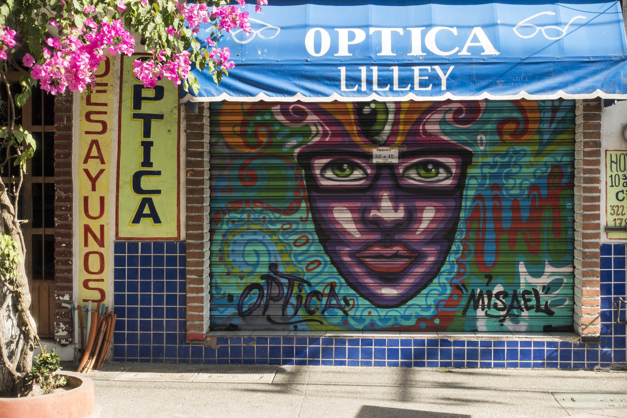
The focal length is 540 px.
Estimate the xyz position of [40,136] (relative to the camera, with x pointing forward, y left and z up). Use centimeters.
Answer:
(615, 308, 82)

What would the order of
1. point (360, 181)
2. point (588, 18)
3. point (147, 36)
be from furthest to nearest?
point (360, 181), point (588, 18), point (147, 36)

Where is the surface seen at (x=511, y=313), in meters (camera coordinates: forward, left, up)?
(5.96, -2.17, -1.15)

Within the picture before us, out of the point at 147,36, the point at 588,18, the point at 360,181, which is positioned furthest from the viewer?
the point at 360,181

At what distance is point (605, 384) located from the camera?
535 cm

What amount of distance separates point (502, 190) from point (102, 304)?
451 centimetres

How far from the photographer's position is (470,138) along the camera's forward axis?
233 inches

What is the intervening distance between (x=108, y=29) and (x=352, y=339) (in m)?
3.79

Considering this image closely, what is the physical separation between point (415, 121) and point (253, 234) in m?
2.19

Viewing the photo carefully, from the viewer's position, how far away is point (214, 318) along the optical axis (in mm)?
6121

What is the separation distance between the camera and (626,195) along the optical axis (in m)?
5.67

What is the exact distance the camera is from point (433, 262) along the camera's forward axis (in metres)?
5.99

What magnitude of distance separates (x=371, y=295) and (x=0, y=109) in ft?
15.5

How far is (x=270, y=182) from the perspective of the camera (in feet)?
19.8

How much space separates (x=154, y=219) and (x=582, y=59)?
4.47 metres

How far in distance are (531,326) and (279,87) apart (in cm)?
374

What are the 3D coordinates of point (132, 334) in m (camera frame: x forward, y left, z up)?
(5.92, 1.97, -1.36)

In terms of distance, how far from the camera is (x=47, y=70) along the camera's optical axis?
12.7 feet

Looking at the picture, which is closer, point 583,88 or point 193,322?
point 583,88

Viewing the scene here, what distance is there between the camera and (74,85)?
4125mm

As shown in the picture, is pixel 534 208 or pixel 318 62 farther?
pixel 534 208

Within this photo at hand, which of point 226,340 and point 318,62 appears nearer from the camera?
point 318,62

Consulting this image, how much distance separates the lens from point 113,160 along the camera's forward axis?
586 centimetres
